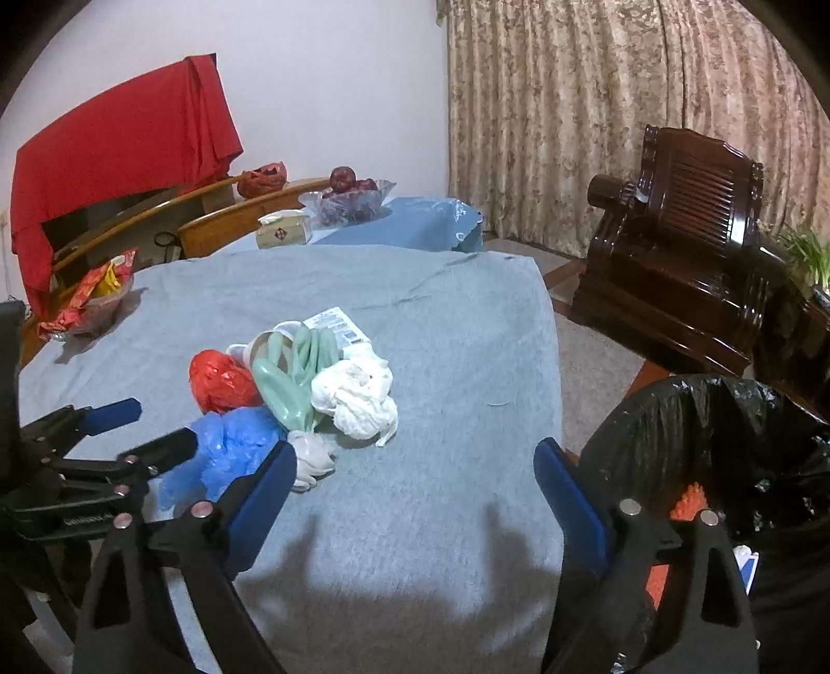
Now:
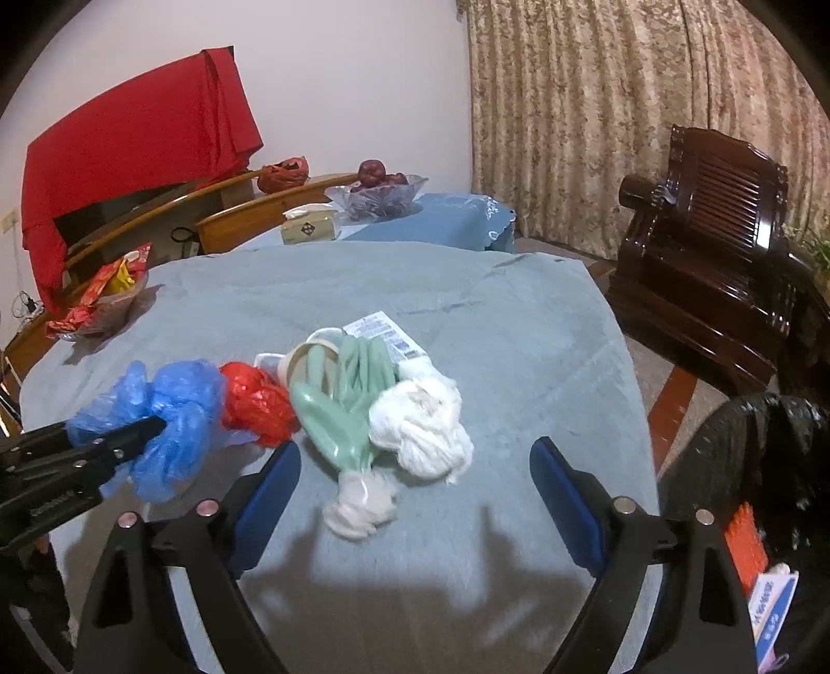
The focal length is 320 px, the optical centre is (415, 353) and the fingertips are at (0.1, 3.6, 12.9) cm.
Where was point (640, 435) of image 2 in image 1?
[551, 408]
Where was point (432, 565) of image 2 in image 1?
[357, 513]
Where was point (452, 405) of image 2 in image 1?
[382, 379]
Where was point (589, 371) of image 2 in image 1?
[512, 354]
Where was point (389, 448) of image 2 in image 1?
[327, 412]
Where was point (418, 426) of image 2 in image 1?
[349, 393]
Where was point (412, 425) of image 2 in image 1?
[345, 393]
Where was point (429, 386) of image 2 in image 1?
[363, 364]
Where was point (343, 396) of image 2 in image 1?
[294, 373]
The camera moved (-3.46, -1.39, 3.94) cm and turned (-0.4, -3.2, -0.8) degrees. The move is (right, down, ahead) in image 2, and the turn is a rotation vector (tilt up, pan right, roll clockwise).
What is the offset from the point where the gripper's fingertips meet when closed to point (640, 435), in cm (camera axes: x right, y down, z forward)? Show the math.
In image 1: (551, 408)
Lens distortion: too large to triangulate
Depth ≈ 15.2 cm
Right of the camera ≈ 13.6 cm
Down from the camera ≈ 4.9 cm
From the fingertips = (right, down, depth) − fingertips = (13.6, 4.9, 15.2) − (0.1, 3.6, 12.9) = (13.5, 1.3, 2.3) cm
Between the fingers? no
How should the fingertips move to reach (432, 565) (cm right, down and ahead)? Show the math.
In image 1: (357, 513)
Lens distortion: too large to triangulate
Depth ≈ 13.7 cm
Right of the camera ≈ 0.9 cm
Down from the camera ≈ 10.8 cm
From the fingertips = (right, down, depth) − fingertips = (0.9, 10.8, 13.7) − (0.1, 3.6, 12.9) = (0.8, 7.2, 0.8) cm
Between the fingers? no
